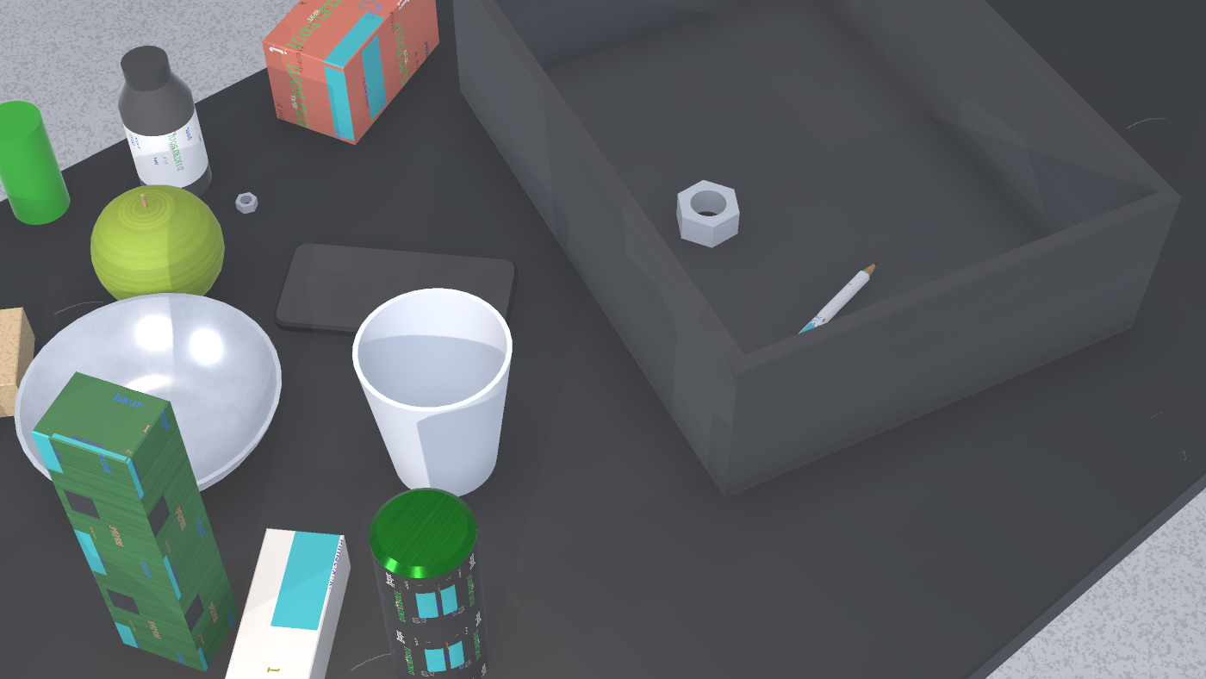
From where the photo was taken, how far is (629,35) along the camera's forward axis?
1245 millimetres

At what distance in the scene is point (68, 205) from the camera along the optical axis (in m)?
1.142

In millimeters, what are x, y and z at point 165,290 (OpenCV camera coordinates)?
(-273, -30, 1039)

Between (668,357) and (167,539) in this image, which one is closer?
(167,539)

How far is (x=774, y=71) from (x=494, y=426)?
0.415 meters

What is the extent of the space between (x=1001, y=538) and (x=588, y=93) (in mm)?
452

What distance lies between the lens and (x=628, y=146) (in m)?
1.178

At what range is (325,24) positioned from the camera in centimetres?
115.5

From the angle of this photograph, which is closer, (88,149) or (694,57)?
(694,57)

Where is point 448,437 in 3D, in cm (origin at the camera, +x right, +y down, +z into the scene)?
(-8.6, 5.5, 92.9)

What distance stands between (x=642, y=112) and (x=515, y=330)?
0.721 ft

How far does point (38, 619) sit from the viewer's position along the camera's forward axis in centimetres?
93.7

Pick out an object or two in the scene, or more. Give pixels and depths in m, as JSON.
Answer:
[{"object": "cylinder", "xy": [30, 165], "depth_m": 1.093}, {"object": "bottle", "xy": [162, 123], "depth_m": 1.088}]

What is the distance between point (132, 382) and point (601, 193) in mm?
316

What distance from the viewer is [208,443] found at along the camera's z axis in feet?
3.315

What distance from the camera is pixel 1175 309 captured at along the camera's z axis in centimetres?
108.6

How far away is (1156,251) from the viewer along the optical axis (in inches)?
40.04
